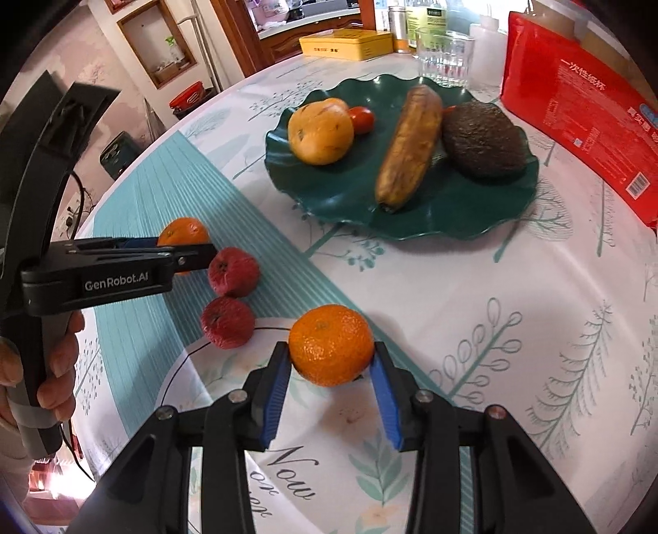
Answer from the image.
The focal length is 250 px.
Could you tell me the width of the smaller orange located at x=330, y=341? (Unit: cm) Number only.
3.8
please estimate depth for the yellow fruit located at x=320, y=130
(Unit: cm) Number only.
15.9
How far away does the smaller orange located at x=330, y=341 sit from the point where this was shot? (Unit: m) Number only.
0.105
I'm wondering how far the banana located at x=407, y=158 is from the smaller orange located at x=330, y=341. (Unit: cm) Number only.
12.0
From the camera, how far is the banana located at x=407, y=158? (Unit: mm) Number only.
140
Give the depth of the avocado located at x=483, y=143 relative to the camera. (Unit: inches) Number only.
5.0
